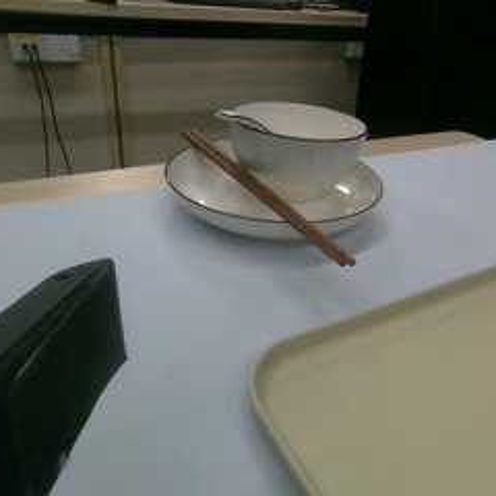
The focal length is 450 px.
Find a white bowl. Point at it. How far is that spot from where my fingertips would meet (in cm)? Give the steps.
Where the fingertips would meet: pixel (319, 278), depth ≈ 11.4 cm
White bowl: pixel (304, 156), depth ≈ 33.7 cm
Forward = object depth − fingertip depth = 33.7 − 11.4 = 22.3 cm
Right of the fingertips ≈ 0.8 cm
Down from the fingertips ≈ -7.7 cm
Straight-line distance = √(forward² + right² + down²) = √(22.3² + 0.8² + (-7.7)²) = 23.6 cm
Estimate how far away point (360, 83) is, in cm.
157.8
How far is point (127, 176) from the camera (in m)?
0.478
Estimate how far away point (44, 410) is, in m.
0.066
